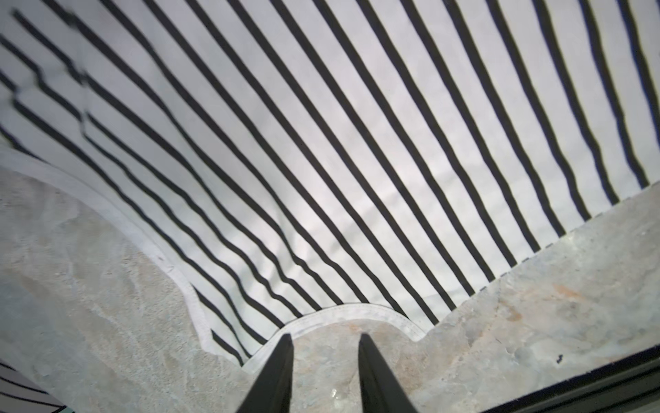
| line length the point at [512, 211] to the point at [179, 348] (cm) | 30.8 |
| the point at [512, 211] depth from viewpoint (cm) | 16.8 |
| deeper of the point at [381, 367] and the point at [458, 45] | point at [458, 45] |
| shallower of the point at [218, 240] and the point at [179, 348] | point at [218, 240] |
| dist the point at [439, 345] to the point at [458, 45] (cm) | 22.2 |
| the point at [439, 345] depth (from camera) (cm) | 21.2 |
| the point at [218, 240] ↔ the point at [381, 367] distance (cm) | 15.3 |
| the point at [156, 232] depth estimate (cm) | 18.4 |
